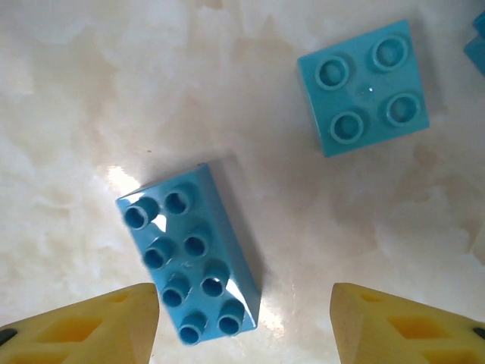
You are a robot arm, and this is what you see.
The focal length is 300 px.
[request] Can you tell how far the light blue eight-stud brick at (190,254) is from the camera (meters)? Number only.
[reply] 0.10
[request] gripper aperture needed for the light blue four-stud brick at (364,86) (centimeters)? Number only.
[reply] 3
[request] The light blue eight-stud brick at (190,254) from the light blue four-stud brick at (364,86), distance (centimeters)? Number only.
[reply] 8
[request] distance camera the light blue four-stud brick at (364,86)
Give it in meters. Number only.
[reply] 0.09
